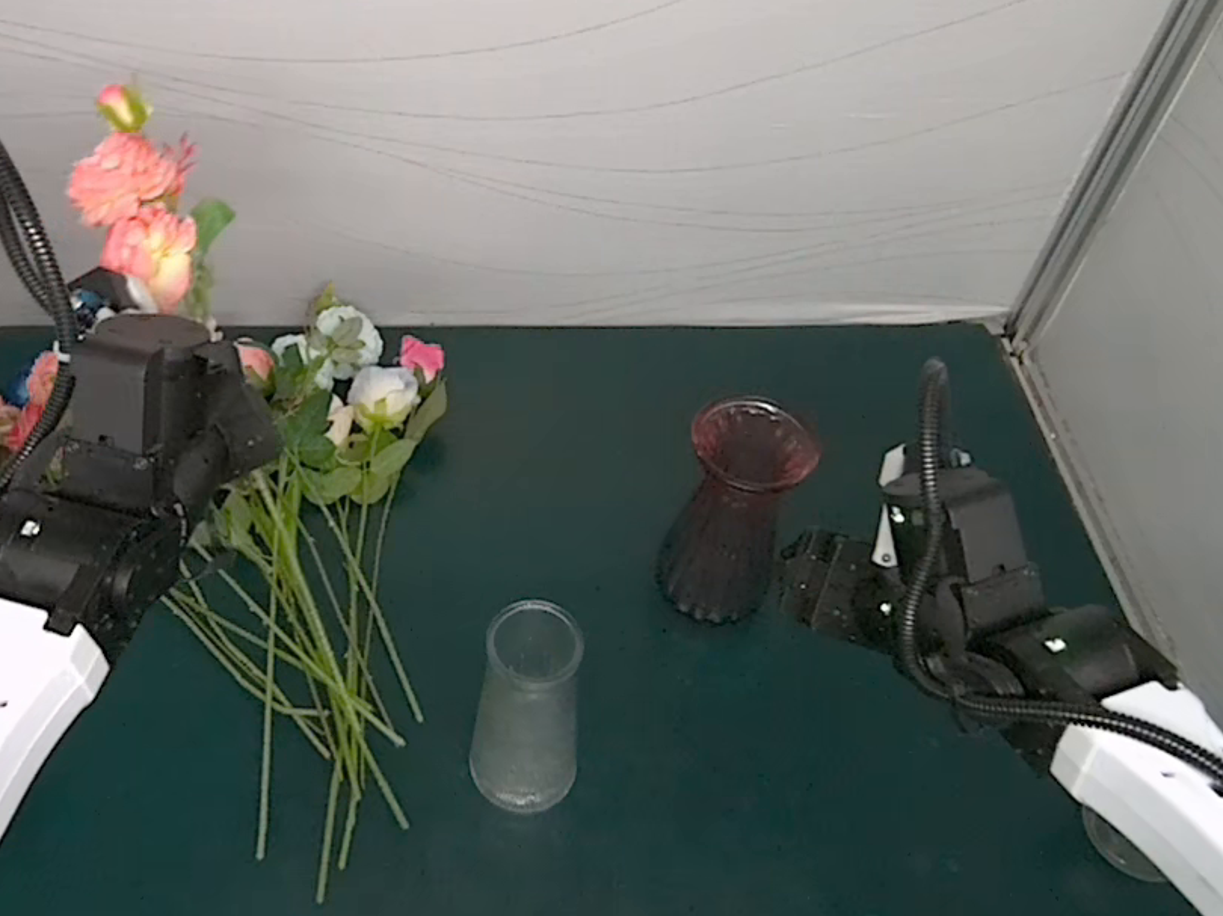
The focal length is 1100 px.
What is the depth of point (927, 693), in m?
0.59
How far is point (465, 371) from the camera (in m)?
1.18
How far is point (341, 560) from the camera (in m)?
1.03
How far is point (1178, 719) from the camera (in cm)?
52.8
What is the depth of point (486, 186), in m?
1.15
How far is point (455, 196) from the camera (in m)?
1.14
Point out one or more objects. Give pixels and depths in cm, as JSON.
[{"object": "red ribbed glass vase", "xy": [722, 574], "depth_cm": 95.0}]
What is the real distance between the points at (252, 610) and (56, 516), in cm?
47.8
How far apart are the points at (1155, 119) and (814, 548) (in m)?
0.64
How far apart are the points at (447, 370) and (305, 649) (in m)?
0.36
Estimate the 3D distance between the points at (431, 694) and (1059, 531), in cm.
64.2
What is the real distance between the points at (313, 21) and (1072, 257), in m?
0.83
